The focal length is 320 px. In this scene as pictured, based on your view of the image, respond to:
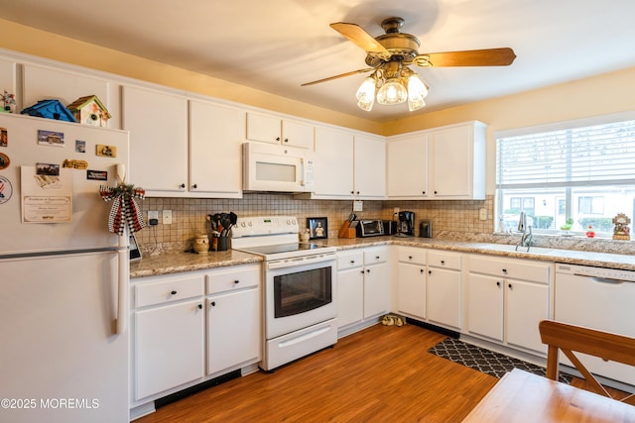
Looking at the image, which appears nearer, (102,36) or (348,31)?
(348,31)

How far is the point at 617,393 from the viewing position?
7.39 ft

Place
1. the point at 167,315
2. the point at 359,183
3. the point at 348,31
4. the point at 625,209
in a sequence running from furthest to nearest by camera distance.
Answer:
1. the point at 359,183
2. the point at 625,209
3. the point at 167,315
4. the point at 348,31

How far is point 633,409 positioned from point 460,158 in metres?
2.79

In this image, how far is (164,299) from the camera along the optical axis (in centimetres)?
205

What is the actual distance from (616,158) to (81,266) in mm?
4008

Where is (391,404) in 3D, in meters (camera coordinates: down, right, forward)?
(1.29, 0.49, 2.14)

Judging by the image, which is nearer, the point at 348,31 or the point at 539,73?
the point at 348,31

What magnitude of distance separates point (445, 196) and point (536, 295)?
1316 millimetres

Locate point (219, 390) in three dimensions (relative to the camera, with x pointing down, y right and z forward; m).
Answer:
(1.28, -0.70, 2.29)

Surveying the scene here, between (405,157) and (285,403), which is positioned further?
(405,157)

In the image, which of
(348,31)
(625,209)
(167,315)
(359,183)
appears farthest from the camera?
(359,183)

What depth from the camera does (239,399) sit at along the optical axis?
2188 millimetres

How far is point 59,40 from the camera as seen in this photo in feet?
7.10

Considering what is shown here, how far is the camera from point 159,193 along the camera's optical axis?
234cm

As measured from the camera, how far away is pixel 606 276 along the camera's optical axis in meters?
2.26

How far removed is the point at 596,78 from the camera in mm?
2793

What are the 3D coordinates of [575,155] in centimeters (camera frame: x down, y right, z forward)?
(-52, 240, 298)

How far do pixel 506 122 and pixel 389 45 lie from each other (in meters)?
2.04

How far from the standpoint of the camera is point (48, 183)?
5.04 feet

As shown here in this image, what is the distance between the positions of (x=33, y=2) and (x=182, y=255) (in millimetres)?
1775

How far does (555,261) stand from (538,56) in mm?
1563

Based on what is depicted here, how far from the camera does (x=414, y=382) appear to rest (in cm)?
240
